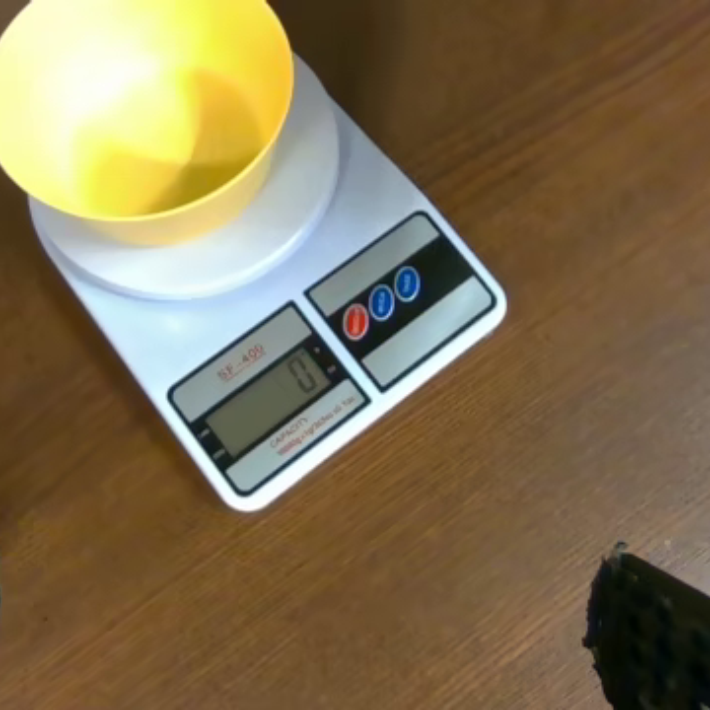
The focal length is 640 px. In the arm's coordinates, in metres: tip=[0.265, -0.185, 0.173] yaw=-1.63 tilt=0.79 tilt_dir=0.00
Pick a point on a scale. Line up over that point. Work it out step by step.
Scale: at (284, 375)
Spot straight below the gripper: (323, 577)
Gap right in the picture ≈ -0.016 m
Gap up in the picture ≈ 0.081 m
Picture right, in the arm's axes = (cos(yaw), sin(yaw)) = (cos(-1.63), sin(-1.63)) = (-0.059, -0.998)
Picture up, in the arm's axes = (-sin(yaw), cos(yaw)) = (0.998, -0.059)
Move = gap right × picture right + gap up × picture up = -0.016 × (-0.059, -0.998) + 0.081 × (0.998, -0.059) = (0.082, 0.011) m
Target = tip + move = (0.265, -0.185) + (0.082, 0.011) = (0.347, -0.174) m
Distance to move = √(0.082² + 0.011²) = 0.083 m
Lined up to begin with (within 0.02 m)? 0.083 ≥ 0.02, so no
